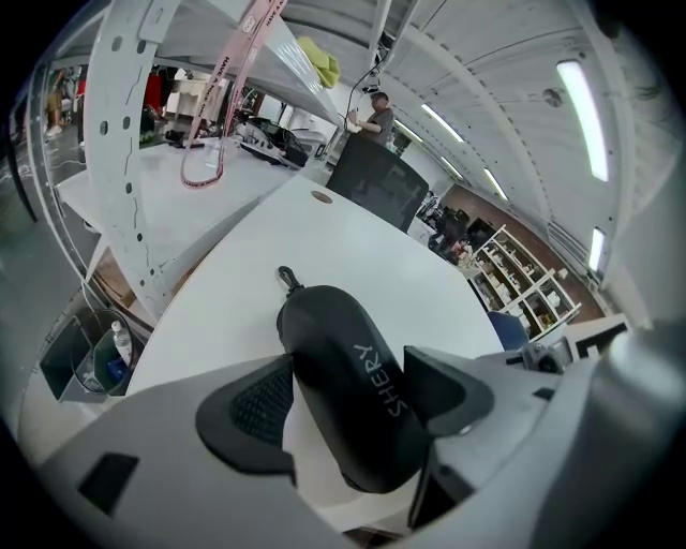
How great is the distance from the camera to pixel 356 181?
694mm

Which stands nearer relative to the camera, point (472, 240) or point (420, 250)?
point (420, 250)

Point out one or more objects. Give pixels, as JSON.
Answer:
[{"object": "black oval zip-up glasses case", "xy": [341, 353]}]

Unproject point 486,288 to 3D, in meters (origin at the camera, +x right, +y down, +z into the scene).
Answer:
(3.747, 0.463, 3.535)

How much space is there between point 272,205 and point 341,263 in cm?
15.7

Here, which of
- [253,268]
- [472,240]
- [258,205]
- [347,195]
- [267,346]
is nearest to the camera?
[267,346]

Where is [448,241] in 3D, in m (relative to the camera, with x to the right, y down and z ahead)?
(1.680, -0.489, 2.376)

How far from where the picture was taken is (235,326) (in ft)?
0.379

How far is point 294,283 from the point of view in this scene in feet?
0.556

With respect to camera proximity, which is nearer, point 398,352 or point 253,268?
point 253,268

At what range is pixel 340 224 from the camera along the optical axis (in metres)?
0.334

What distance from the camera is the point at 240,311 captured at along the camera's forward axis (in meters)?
0.126

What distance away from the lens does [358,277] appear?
0.812 ft

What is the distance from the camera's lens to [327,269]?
221 mm

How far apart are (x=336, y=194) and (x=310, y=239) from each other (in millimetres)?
280

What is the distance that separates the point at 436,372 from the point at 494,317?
57.72 inches

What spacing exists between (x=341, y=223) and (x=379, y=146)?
0.603 metres

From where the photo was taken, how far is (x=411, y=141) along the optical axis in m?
4.194
